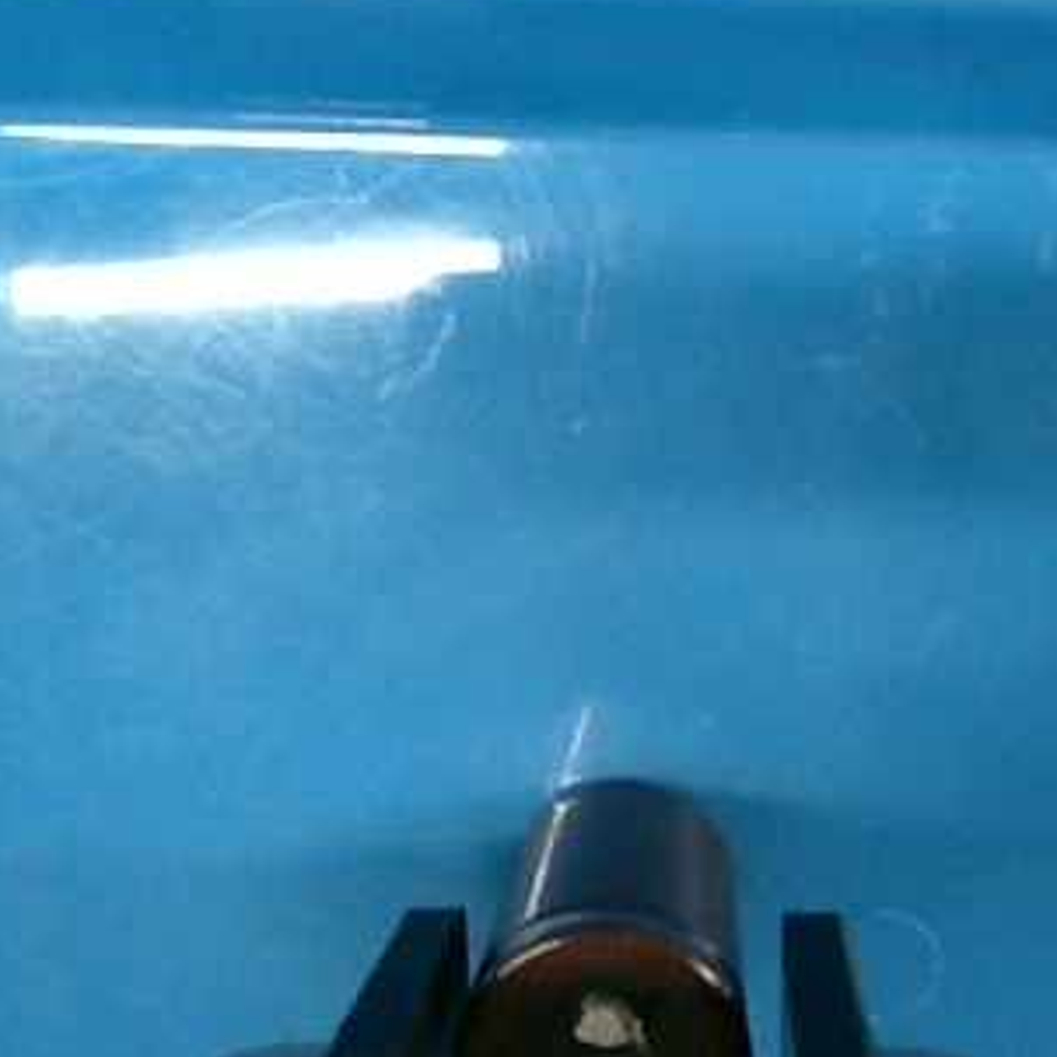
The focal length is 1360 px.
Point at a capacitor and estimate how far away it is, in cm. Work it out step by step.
Pixel: (603, 1027)
Edge pixels: (474, 990), (740, 990)
Size in pixels = 740 − 474 = 266 px
Physical size ≈ 2.6 cm
Distance = focal length × physical size / size in pixels = 1360 × 2.6 / 266 = 13.3 cm
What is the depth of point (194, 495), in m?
0.171
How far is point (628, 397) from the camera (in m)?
0.171
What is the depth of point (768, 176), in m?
0.167
